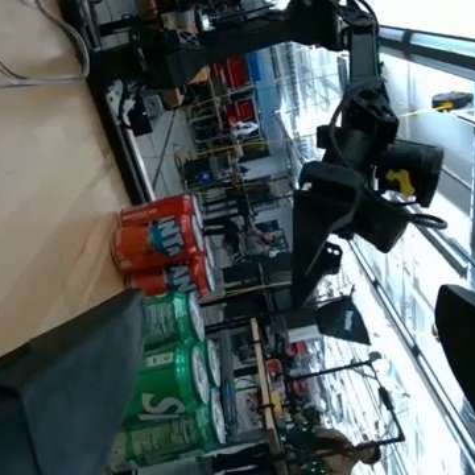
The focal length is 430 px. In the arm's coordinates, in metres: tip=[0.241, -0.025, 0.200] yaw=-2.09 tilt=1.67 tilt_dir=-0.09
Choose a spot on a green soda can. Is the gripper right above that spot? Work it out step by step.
Green soda can: pixel (164, 441)
Spot straight below the gripper: left of the image
Error right in the image ≈ 0.132 m
Error up in the image ≈ 0.336 m
Image right, in the arm's axes = (cos(yaw), sin(yaw)) = (cos(-2.09), sin(-2.09)) = (-0.496, -0.868)
Image up, in the arm's axes = (-sin(yaw), cos(yaw)) = (0.868, -0.496)
Move = error right * image right + error up * image up = 0.132 * (-0.496, -0.868) + 0.336 * (0.868, -0.496) = (0.226, -0.281) m
New position = tip + move = (0.241, -0.025) + (0.226, -0.281) = (0.467, -0.306) m
Distance to move = sqrt(0.226^2 + (-0.281)^2) = 0.361 m
Lined up (within 0.02 m)? 0.361 >= 0.02, so no
